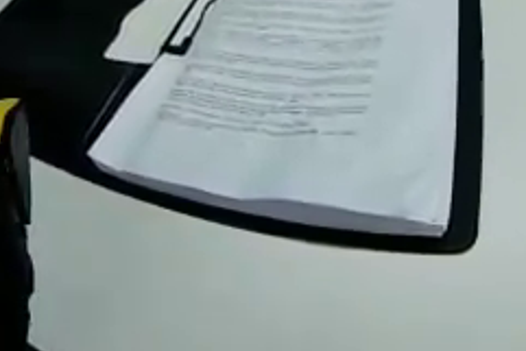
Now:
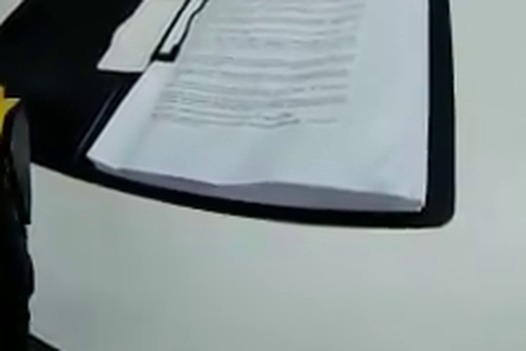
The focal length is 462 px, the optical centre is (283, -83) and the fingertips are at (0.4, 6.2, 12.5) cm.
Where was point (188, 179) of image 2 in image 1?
[194, 188]
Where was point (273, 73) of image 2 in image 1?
[290, 74]
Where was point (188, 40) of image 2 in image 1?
[201, 32]
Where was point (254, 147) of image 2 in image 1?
[266, 156]
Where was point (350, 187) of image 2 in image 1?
[367, 209]
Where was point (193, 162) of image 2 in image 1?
[200, 169]
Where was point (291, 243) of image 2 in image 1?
[302, 262]
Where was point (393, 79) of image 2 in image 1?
[419, 88]
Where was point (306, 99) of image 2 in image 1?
[324, 106]
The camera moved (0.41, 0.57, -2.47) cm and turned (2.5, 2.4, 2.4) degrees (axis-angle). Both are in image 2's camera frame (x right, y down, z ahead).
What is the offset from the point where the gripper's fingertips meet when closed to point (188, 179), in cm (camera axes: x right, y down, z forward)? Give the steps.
In image 1: (194, 188)
Lens distortion: significant, but it mostly cancels in the depth
With the camera's turn undone = (194, 188) rotated by (-2.5, -2.4, -2.4) degrees = (183, 222)
Disparity in y = 222 − 179 = 43 px
Pixels from centre = 222 − (-83) = 305 px
Depth = (focal length × move down − pixels from centre × move ahead) ÷ disparity = (462 × 0.57 − 305 × (-2.47)) ÷ 43 = (263.34 − (-753.35)) ÷ 43 = 1016.69 ÷ 43 = 23.6 cm
Right of the camera ≈ -5.6 cm
Down from the camera ≈ 15.4 cm
From the fingertips = (right, down, depth) − fingertips = (-5.6, 15.4, 23.6) − (0.4, 6.2, 12.5) = (-6.0, 9.2, 11.1) cm
Would closing now pinch that exact spot? no
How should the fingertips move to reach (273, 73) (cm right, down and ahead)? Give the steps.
In image 1: (290, 74)
Lens distortion: small
With the camera's turn undone = (290, 74) rotated by (-2.5, -2.4, -2.4) degrees = (278, 97)
Disparity in y = 97 − 73 = 24 px
Pixels from centre = 97 − (-83) = 180 px
Depth = (focal length × move down − pixels from centre × move ahead) ÷ disparity = (462 × 0.57 − 180 × (-2.47)) ÷ 24 = (263.34 − (-444.6)) ÷ 24 = 707.94 ÷ 24 = 29.5 cm
Right of the camera ≈ -0.7 cm
Down from the camera ≈ 10.4 cm
From the fingertips = (right, down, depth) − fingertips = (-0.7, 10.4, 29.5) − (0.4, 6.2, 12.5) = (-1.1, 4.2, 17.0) cm
Would closing now pinch that exact spot? no
